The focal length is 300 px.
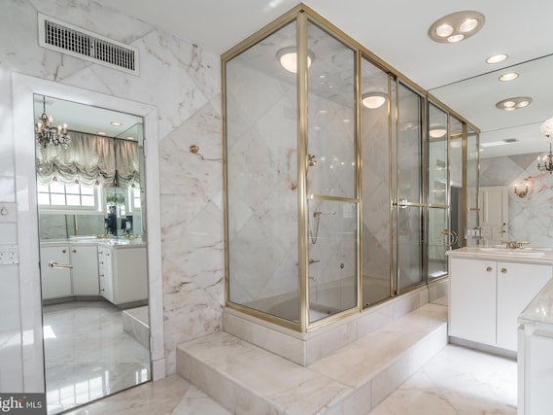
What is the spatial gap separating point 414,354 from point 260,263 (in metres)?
1.44

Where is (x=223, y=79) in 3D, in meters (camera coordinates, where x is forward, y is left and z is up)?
(2.79, 0.48, 1.17)

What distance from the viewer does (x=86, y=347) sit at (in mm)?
2261

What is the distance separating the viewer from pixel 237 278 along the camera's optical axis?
109 inches

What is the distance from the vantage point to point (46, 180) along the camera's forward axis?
1.98 m

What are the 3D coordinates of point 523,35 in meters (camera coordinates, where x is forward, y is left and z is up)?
(2.29, -1.93, 1.34)

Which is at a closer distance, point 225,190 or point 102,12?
point 102,12

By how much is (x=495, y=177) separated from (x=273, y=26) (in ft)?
7.65

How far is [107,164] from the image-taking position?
7.63 feet

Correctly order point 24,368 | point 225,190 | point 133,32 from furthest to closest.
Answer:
point 225,190
point 133,32
point 24,368

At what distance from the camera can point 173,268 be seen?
245 cm

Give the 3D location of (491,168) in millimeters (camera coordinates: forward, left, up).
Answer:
(2722, -1988, 359)

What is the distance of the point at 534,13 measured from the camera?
2.04 m

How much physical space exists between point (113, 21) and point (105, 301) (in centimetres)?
202

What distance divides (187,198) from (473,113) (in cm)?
298

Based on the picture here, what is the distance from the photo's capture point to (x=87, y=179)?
2.24 meters

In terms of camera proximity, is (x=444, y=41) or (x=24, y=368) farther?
(x=444, y=41)

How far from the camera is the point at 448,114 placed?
3.38m

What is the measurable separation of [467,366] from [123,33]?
3650 millimetres

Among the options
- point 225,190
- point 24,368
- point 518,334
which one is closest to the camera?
point 518,334

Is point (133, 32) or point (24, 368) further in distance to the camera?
point (133, 32)

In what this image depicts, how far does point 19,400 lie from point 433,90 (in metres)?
4.35

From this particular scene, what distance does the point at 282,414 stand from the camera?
1575 millimetres
